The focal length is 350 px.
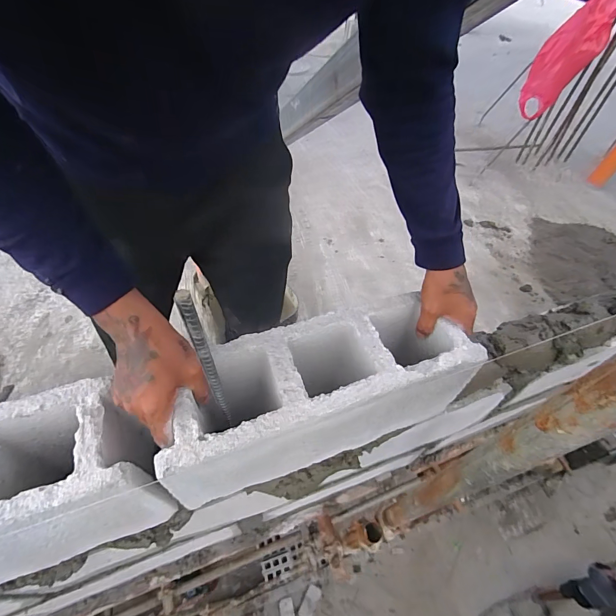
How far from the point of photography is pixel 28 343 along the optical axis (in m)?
1.044

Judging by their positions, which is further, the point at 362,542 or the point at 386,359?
the point at 362,542

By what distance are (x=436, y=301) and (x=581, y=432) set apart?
18.8 cm

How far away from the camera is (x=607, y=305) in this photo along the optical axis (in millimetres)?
694

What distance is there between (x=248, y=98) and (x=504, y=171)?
62.59 inches

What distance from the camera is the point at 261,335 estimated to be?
1.307 feet

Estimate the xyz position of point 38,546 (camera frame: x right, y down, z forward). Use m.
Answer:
(-0.268, 0.238, 0.354)

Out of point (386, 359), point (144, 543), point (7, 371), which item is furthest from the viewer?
point (7, 371)

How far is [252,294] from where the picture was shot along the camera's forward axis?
60.8 centimetres

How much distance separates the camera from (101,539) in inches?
16.03

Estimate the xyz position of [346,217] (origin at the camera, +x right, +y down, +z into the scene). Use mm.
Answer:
(163, -383, 1473)

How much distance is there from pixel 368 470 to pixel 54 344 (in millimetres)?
955

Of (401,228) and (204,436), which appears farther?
(401,228)

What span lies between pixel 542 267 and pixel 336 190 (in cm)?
91.0

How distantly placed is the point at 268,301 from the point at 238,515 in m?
0.362

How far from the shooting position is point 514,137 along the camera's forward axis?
1588 millimetres

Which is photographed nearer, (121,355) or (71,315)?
(121,355)

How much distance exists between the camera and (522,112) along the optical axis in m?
1.397

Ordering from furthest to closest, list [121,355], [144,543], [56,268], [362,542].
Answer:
[362,542]
[144,543]
[121,355]
[56,268]

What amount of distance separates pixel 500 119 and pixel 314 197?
0.984 meters

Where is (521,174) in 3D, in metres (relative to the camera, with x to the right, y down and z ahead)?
(1.002, -0.626, 1.617)

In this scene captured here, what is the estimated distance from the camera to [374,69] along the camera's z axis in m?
0.361

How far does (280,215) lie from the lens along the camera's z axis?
22.87 inches
